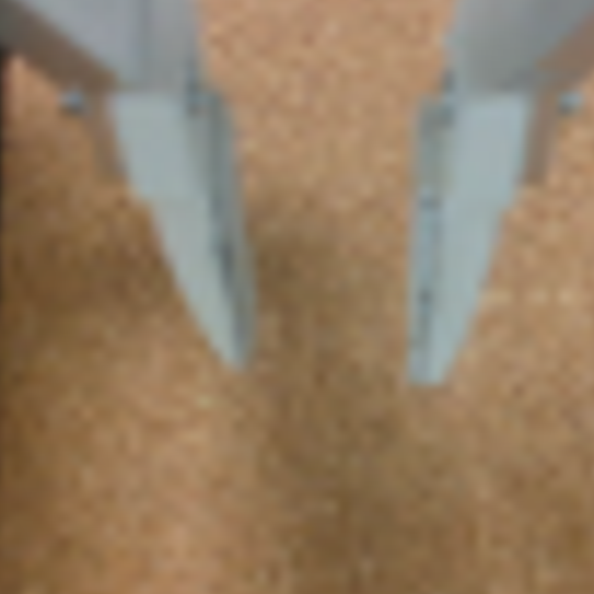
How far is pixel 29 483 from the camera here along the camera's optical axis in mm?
347

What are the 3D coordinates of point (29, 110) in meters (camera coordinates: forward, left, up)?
(0.425, 0.091, 0.064)

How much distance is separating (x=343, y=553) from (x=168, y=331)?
0.290ft

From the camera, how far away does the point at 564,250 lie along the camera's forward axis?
0.356 meters

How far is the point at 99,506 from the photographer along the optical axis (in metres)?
0.339

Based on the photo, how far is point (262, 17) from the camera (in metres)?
0.429

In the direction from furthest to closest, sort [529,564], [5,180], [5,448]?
[5,180], [5,448], [529,564]

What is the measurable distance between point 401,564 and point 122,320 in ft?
0.377

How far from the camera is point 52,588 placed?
1.077 ft

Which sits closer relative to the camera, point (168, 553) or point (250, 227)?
point (168, 553)

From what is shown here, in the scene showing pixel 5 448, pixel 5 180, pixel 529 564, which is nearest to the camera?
pixel 529 564

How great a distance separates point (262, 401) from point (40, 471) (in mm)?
65

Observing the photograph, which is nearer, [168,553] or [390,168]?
[168,553]

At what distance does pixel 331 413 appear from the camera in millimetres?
343

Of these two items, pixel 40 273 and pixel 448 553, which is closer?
pixel 448 553

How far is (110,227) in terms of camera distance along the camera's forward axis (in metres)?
0.391

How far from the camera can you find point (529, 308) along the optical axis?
0.349 metres

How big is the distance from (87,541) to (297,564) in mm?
58

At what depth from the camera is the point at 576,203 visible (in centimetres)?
36.3

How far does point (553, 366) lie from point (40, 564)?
5.87 inches

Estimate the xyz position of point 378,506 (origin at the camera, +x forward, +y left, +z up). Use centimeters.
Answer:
(32.6, -2.2, -5.6)

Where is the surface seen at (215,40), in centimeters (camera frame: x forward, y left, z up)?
(42.8, 2.8, 8.9)

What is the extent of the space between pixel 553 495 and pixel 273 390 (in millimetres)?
84
